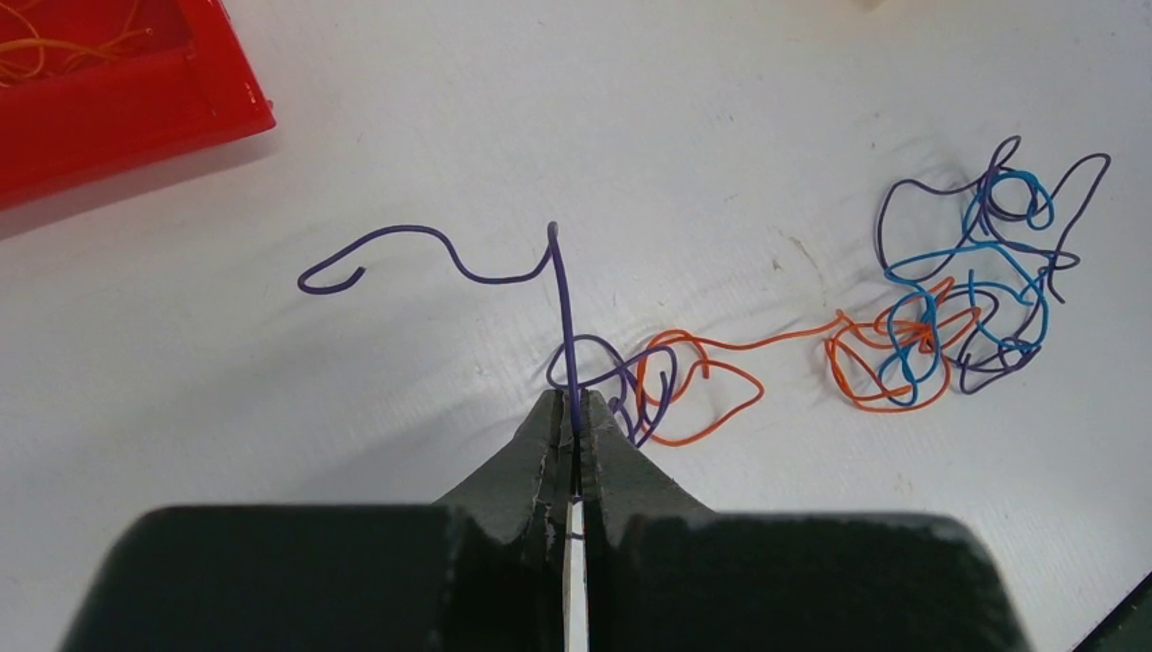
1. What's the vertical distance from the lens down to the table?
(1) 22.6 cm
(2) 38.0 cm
(1) 22.6 cm
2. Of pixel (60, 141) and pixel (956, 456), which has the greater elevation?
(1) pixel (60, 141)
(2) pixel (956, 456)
(1) pixel (60, 141)
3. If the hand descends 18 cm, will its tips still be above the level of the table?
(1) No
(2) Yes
(1) No
